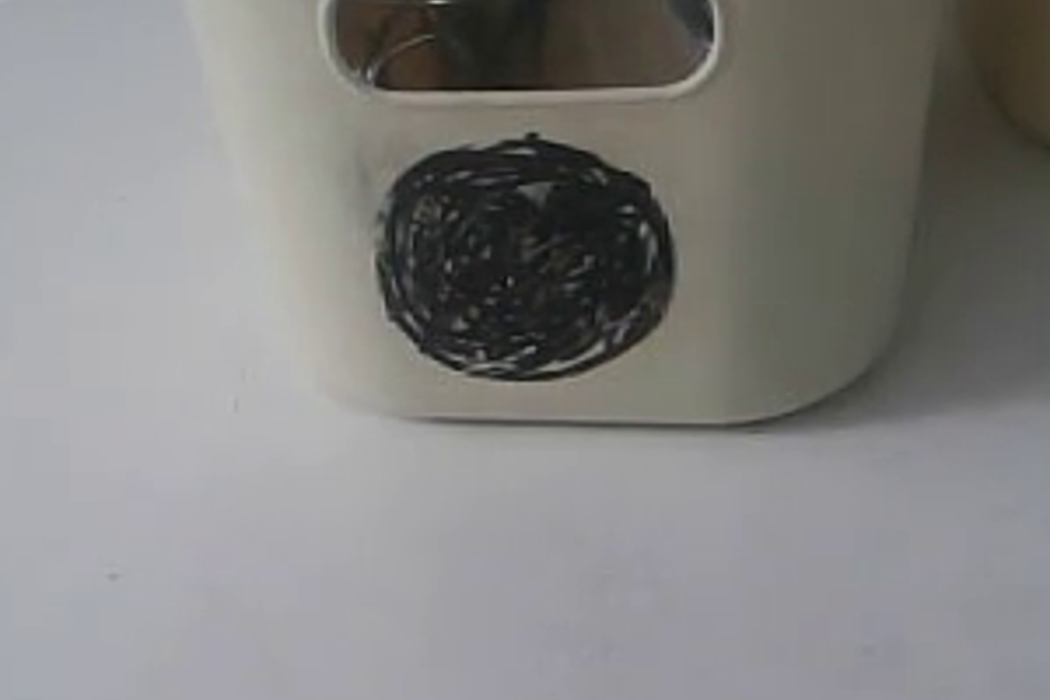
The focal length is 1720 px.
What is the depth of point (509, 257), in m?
0.388
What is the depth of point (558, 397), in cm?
41.7
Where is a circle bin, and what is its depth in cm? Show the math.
Position in the image: (645, 218)
Edges: (208, 84), (929, 84)
Span in pixels = 929 - 208 = 721 px
Actual span ≈ 15.7 cm
Depth = focal length × actual span / span in pixels = 1720 × 15.7 / 721 = 37.5 cm
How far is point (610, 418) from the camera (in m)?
0.421
